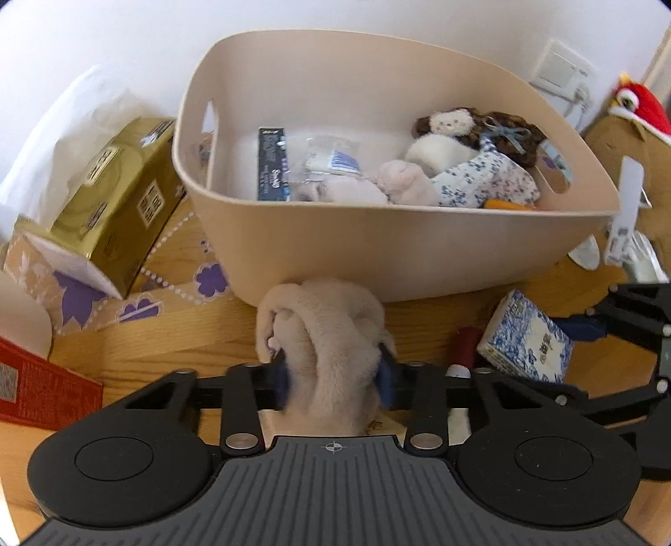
> Which lies at the greater depth: pixel column 248, row 83 or pixel column 93, row 113?
pixel column 248, row 83
> What is the depth value of pixel column 251, row 360?
18.6 centimeters
> I need to know which of pixel column 248, row 153 and pixel column 149, row 150 is farther from the camera.
pixel column 248, row 153
> Let me know the depth of pixel column 271, row 274.
14.6 centimeters
> What's the depth to pixel column 247, row 36?
19.0 centimeters
> If I drew a straight line from pixel column 149, row 150 to pixel column 251, row 360, how long would it be?
15.6 centimeters
> Could you tell me how far apart pixel column 93, row 113 and pixel column 248, row 153 really are?
14.9 centimeters
